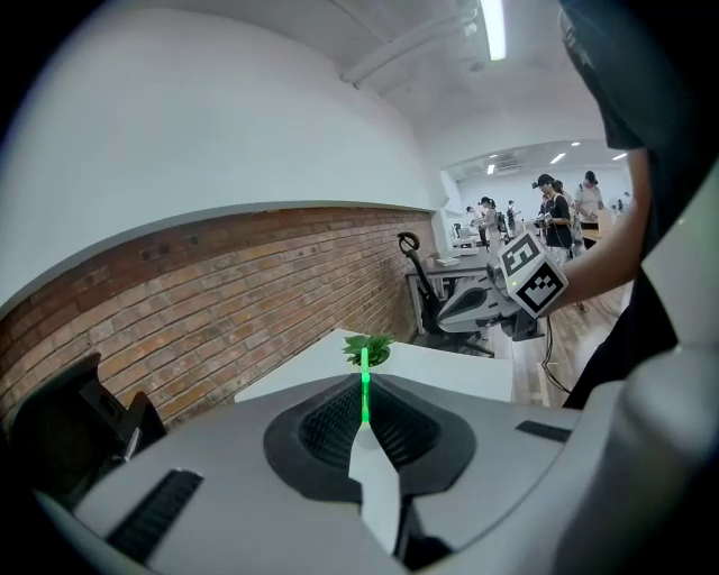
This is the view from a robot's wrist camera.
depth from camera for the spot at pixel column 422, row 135 Approximately 2.136 m.
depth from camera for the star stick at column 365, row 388 Approximately 0.100 m.
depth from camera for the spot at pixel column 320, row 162 Approximately 0.773 m.
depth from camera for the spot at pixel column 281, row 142 Approximately 0.597 m.
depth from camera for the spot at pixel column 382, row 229 Approximately 1.414 m.
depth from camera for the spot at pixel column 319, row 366 Approximately 0.640 m.
